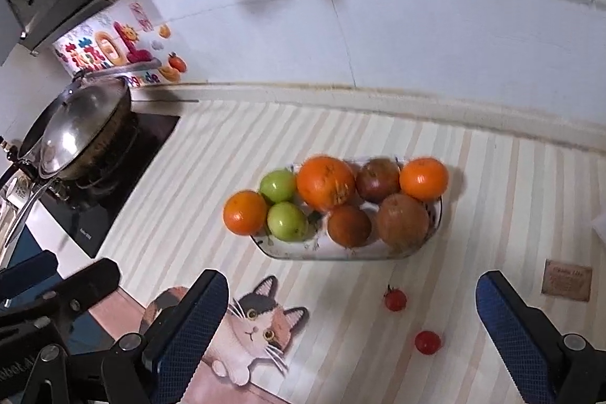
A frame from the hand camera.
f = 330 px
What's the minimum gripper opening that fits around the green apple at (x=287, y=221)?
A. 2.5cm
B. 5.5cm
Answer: B. 5.5cm
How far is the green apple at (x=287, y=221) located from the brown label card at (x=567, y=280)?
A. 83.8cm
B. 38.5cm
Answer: B. 38.5cm
